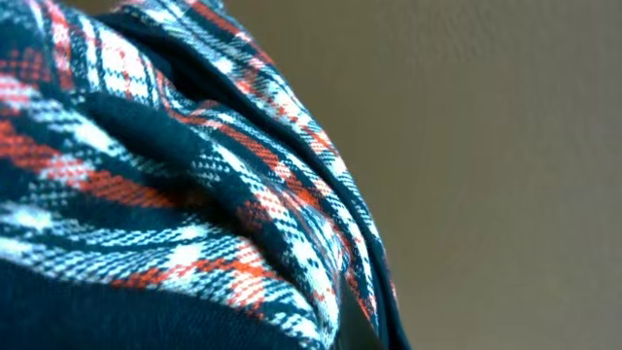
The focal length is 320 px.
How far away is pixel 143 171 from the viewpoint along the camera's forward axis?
2.78 inches

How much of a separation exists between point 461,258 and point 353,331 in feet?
0.698

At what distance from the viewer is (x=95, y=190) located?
64mm

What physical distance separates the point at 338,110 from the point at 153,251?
0.604 feet

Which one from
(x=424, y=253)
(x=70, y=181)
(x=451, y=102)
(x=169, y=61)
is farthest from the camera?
(x=424, y=253)

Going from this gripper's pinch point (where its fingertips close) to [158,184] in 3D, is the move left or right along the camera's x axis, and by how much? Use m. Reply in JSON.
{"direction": "left", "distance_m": 0.034}

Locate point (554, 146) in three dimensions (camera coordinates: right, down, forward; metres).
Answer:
(0.151, -0.018, 0.194)

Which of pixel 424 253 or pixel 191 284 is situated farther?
pixel 424 253

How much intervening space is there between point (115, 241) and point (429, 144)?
0.200 m

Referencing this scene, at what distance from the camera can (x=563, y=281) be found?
0.223 m

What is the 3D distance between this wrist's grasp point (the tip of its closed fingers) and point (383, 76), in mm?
162

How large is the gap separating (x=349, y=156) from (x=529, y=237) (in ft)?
0.455

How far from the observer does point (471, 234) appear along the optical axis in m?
0.232

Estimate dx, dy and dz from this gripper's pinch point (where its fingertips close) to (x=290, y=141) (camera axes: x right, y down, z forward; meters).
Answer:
(-0.006, -0.045, 0.010)

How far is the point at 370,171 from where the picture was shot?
239mm

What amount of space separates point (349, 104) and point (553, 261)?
0.596ft

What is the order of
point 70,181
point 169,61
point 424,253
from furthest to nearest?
point 424,253, point 169,61, point 70,181

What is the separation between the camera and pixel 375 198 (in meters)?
0.245

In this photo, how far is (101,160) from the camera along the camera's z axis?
2.56 inches

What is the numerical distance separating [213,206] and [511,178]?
0.677ft

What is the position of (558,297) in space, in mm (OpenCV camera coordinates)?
(181, 89, 228)

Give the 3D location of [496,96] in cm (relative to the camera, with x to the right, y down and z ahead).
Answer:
(11.5, -4.9, 19.5)

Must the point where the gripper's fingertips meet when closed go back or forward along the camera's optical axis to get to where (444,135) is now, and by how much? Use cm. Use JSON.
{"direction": "forward", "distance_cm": 11.8}

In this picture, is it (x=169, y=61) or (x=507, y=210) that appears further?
(x=507, y=210)

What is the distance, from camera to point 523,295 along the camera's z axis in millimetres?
236

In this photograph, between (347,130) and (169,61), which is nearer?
(169,61)

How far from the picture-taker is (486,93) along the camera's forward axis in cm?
19.6
